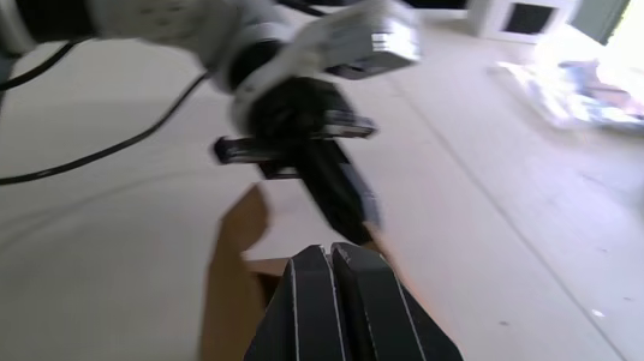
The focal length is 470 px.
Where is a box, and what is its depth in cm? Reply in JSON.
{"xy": [514, 6], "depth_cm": 60.5}
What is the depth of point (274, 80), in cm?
24.4
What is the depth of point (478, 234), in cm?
35.7
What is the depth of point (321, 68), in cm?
23.4
